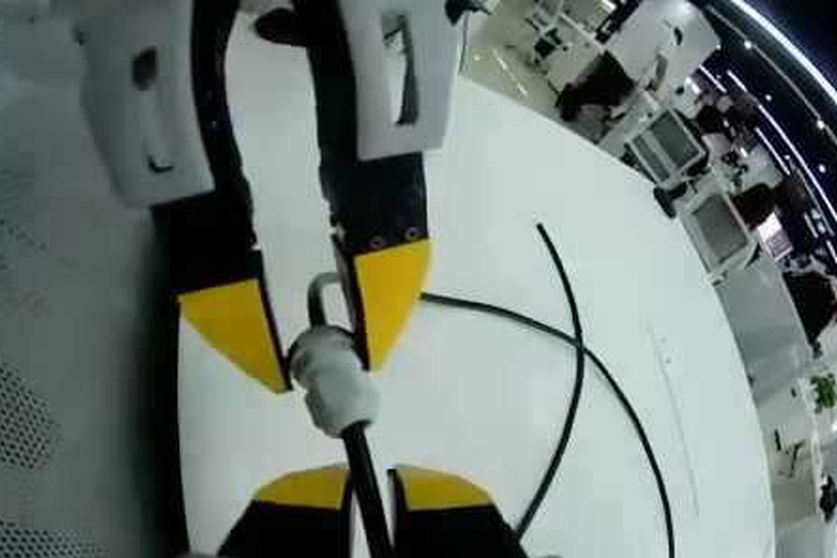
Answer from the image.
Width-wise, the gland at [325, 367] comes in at 0.017 meters.
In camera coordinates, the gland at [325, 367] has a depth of 0.104 meters.
